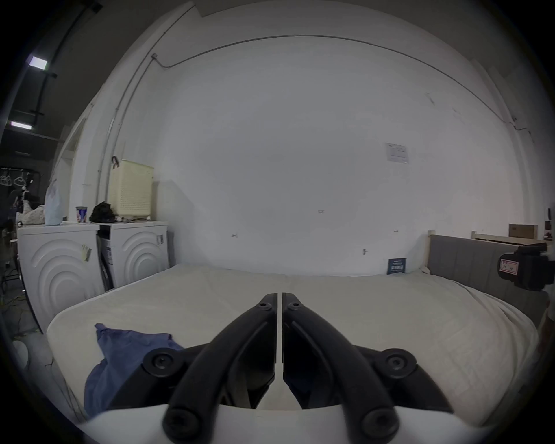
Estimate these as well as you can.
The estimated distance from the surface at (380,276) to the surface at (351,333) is 734 mm.
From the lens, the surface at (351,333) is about 457 mm away.
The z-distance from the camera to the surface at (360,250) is 1107 mm.
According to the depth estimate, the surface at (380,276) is 1007 mm from the camera.
